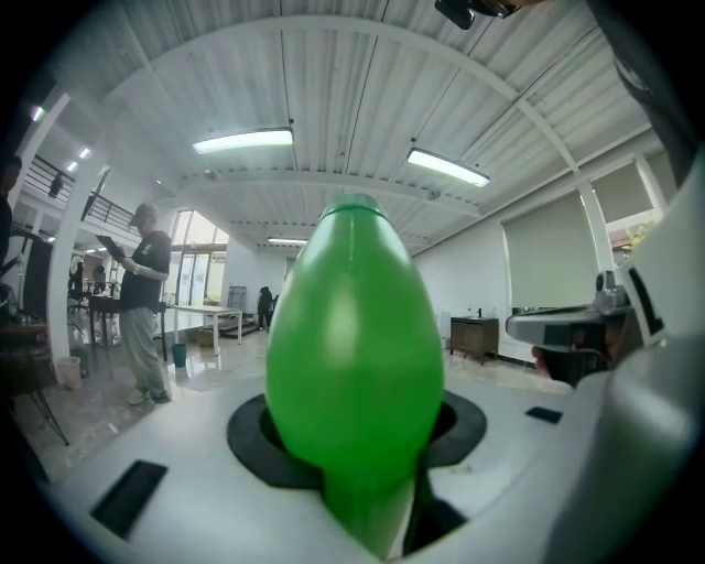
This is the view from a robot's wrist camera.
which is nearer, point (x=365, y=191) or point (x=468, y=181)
Point (x=468, y=181) is nearer the lens.
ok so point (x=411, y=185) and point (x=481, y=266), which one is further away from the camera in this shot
It's point (x=481, y=266).
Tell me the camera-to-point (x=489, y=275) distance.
Somewhere near 9.4 ft.
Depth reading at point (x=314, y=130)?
5.0 ft from the camera.
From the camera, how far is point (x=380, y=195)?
The depth is 9.1 ft.
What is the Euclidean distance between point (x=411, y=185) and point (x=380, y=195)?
About 1.9 ft apart.
